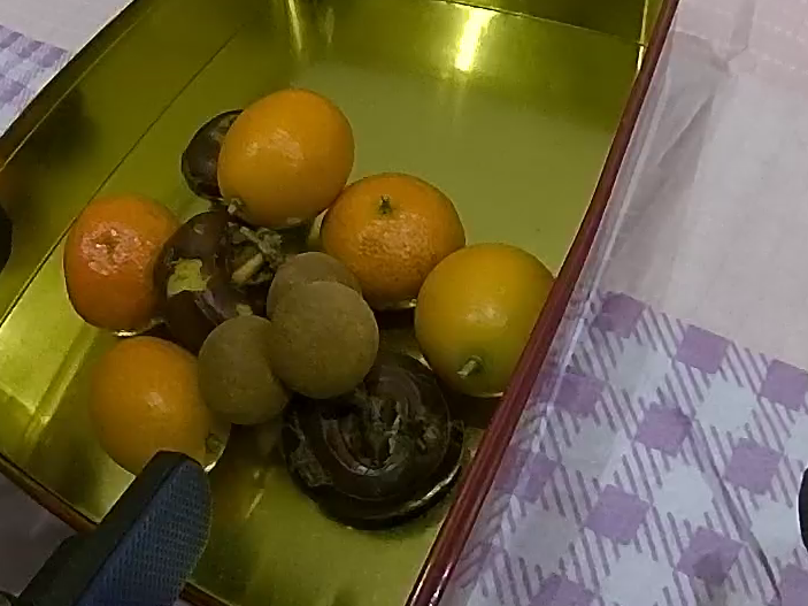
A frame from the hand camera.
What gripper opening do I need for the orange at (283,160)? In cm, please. Around 3.8 centimeters.
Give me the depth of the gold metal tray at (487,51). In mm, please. Around 261 millimeters.
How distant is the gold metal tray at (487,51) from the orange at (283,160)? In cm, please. Around 11.3 centimeters.
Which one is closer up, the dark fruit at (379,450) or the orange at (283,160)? The dark fruit.
